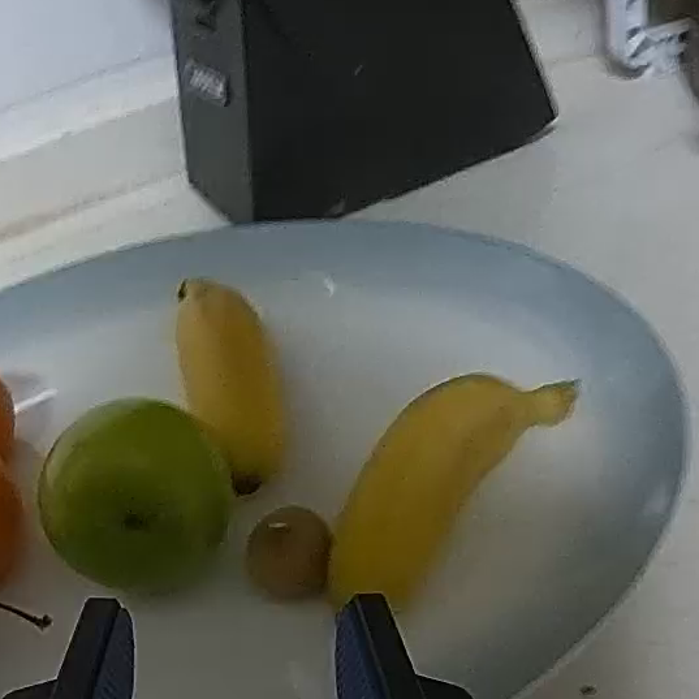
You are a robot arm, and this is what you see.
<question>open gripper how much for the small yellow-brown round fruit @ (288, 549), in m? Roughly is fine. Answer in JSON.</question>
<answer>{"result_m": 0.02}</answer>
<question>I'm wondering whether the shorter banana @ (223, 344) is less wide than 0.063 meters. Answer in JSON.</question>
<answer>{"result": true}</answer>
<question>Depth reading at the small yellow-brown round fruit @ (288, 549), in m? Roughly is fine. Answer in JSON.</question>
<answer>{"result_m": 0.20}</answer>
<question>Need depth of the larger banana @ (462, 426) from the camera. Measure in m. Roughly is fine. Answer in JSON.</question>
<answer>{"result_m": 0.21}</answer>
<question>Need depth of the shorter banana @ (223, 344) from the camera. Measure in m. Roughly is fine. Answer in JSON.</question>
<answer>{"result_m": 0.25}</answer>
